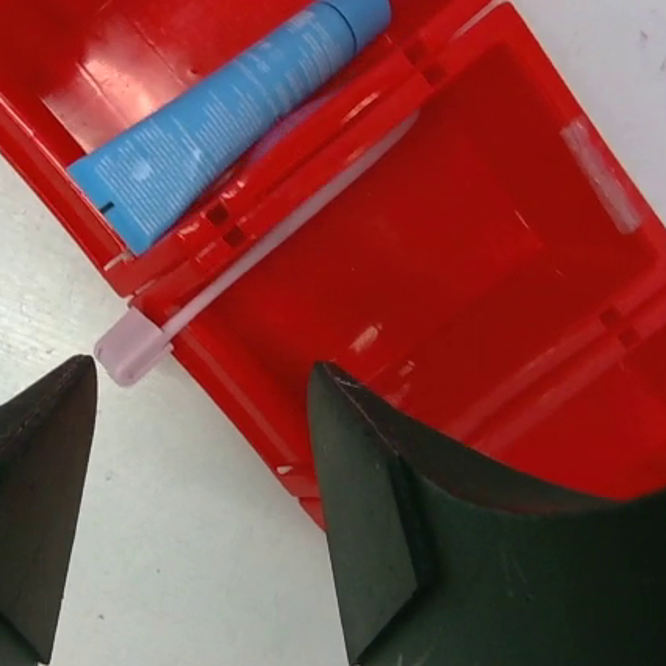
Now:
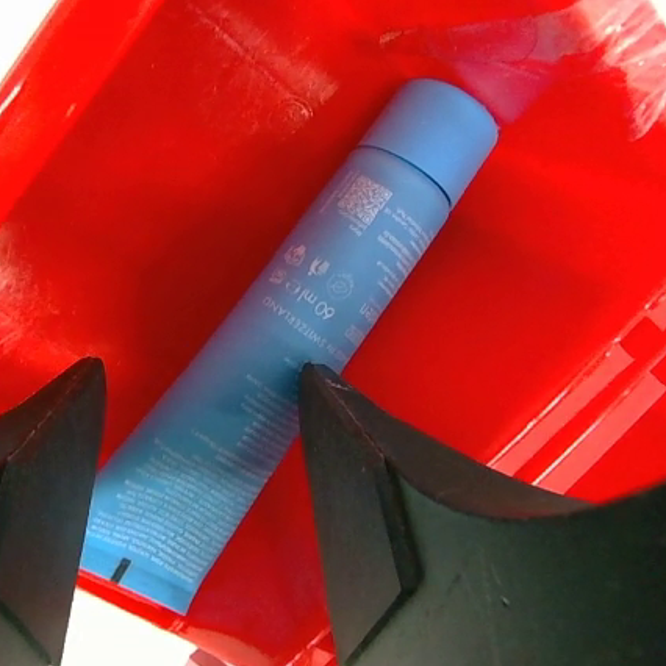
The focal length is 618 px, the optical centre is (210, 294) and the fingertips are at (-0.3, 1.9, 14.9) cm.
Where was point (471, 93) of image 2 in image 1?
out of view
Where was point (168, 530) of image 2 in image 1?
[142, 190]
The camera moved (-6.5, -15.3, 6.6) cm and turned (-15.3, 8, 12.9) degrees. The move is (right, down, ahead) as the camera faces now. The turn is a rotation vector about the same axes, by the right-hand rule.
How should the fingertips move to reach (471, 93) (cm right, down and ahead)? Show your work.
Match in image 1: out of view, so can't triangulate
Estimated depth: about 14.1 cm
Right of the camera = (x - centre x) * depth / focal length = (471 - 210) * 14.1 / 618 = 6.0 cm
Down from the camera = (y - centre y) * depth / focal length = (93 - 294) * 14.1 / 618 = -4.6 cm
From the fingertips = (right, down, depth) - fingertips = (6.0, -4.6, 14.1) - (-0.3, 1.9, 14.9) = (6.3, -6.5, -0.8) cm
Between the fingers? no
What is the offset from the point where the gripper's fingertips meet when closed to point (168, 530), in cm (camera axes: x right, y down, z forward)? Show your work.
Match in image 1: (142, 190)
Lens distortion: small
Without the rotation = (142, 190) rotated by (15.3, -8, -12.9) degrees = (-1, 34)
Parallax in y = 34 - 530 = -496 px
Pixels from centre = 34 - 294 = -260 px
Depth = (focal length * move down - pixels from centre * move ahead) / parallax = (618 * (-15.3) - (-260) * 6.6) / (-496) = (-9455.4 - (-1716)) / (-496) = -7739.4 / (-496) = 15.6 cm
Right of the camera = (x - centre x) * depth / focal length = (168 - 210) * 15.6 / 618 = -1.1 cm
Down from the camera = (y - centre y) * depth / focal length = (530 - 294) * 15.6 / 618 = 6.0 cm
From the fingertips = (right, down, depth) - fingertips = (-1.1, 6.0, 15.6) - (-0.3, 1.9, 14.9) = (-0.8, 4.1, 0.7) cm
Between the fingers? no
